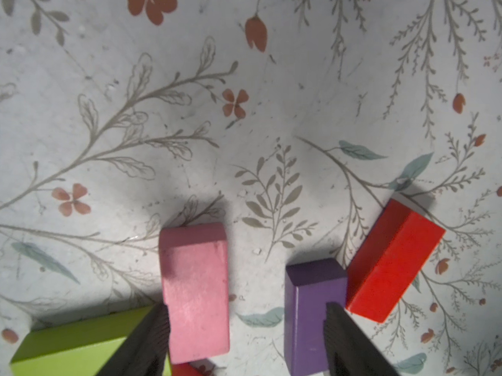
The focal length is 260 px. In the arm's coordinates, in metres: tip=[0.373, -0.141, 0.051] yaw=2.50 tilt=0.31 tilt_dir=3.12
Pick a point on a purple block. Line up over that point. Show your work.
Purple block: pixel (311, 313)
Going straight down, the gripper lands at: (233, 279)
Error right in the image ~ 0.040 m
Error up in the image ~ -0.028 m
Image right, in the arm's axes = (cos(yaw), sin(yaw)) = (cos(2.50), sin(2.50)) = (-0.801, 0.598)
Image up, in the arm's axes = (-sin(yaw), cos(yaw)) = (-0.598, -0.801)
Move = error right * image right + error up * image up = 0.040 * (-0.801, 0.598) + (-0.028) * (-0.598, -0.801) = (-0.015, 0.046) m
Target = tip + move = (0.373, -0.141) + (-0.015, 0.046) = (0.358, -0.095) m
Distance to move = sqrt((-0.015)**2 + 0.046**2) = 0.048 m
Lined up before the move (within 0.02 m)? 0.048 >= 0.02, so no
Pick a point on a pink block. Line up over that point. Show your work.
Pink block: pixel (195, 294)
Going straight down, the gripper lands at: (233, 279)
Error right in the image ~ -0.016 m
Error up in the image ~ -0.005 m
Image right, in the arm's axes = (cos(yaw), sin(yaw)) = (cos(2.50), sin(2.50)) = (-0.801, 0.598)
Image up, in the arm's axes = (-sin(yaw), cos(yaw)) = (-0.598, -0.801)
Move = error right * image right + error up * image up = -0.016 * (-0.801, 0.598) + (-0.005) * (-0.598, -0.801) = (0.016, -0.006) m
Target = tip + move = (0.373, -0.141) + (0.016, -0.006) = (0.389, -0.147) m
Distance to move = sqrt(0.016**2 + (-0.006)**2) = 0.017 m
Lined up before the move (within 0.02 m)? 0.017 < 0.02, so yes
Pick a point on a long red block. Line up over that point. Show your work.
Long red block: pixel (394, 262)
Going straight down, the gripper lands at: (233, 279)
Error right in the image ~ 0.085 m
Error up in the image ~ -0.007 m (measured parallel to the ground, though from here the point appears above the landing spot)
Image right, in the arm's axes = (cos(yaw), sin(yaw)) = (cos(2.50), sin(2.50)) = (-0.801, 0.598)
Image up, in the arm's axes = (-sin(yaw), cos(yaw)) = (-0.598, -0.801)
Move = error right * image right + error up * image up = 0.085 * (-0.801, 0.598) + (-0.007) * (-0.598, -0.801) = (-0.064, 0.056) m
Target = tip + move = (0.373, -0.141) + (-0.064, 0.056) = (0.309, -0.085) m
Distance to move = sqrt((-0.064)**2 + 0.056**2) = 0.085 m
Lined up before the move (within 0.02 m)? 0.085 >= 0.02, so no
